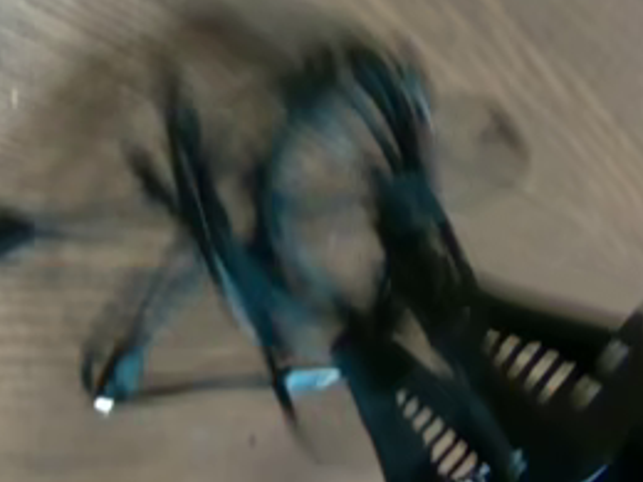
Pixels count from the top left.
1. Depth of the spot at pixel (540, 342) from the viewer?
Roughly 24.3 centimetres from the viewpoint.
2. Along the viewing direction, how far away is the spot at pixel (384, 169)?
Maybe 40.1 centimetres.
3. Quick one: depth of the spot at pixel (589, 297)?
Maybe 68.6 centimetres.
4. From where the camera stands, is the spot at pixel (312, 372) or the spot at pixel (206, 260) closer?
The spot at pixel (206, 260), it seems.
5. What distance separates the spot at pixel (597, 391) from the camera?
Estimated at 22.4 centimetres.
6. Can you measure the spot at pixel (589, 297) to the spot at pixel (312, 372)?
Around 32.3 centimetres, point to point.
